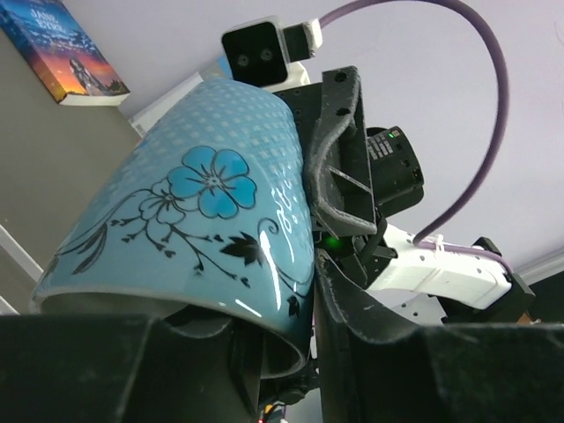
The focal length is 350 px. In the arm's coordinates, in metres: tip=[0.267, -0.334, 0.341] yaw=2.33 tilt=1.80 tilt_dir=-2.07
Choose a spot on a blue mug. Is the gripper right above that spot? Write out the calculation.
Blue mug: pixel (200, 220)
Where the gripper would land: (288, 256)
Error right in the image ~ -0.046 m
Error up in the image ~ -0.043 m, ignoring height (the point only appears above the landing spot because of the viewpoint)
Image right, in the arm's axes = (cos(yaw), sin(yaw)) = (cos(2.33), sin(2.33)) = (-0.688, 0.725)
Image up, in the arm's axes = (-sin(yaw), cos(yaw)) = (-0.725, -0.688)
Move = error right * image right + error up * image up = -0.046 * (-0.688, 0.725) + (-0.043) * (-0.725, -0.688) = (0.063, -0.004) m
Target = tip + move = (0.267, -0.334) + (0.063, -0.004) = (0.330, -0.338) m
Distance to move = sqrt(0.063**2 + (-0.004)**2) = 0.063 m
Lined up (within 0.02 m)? 0.063 >= 0.02, so no
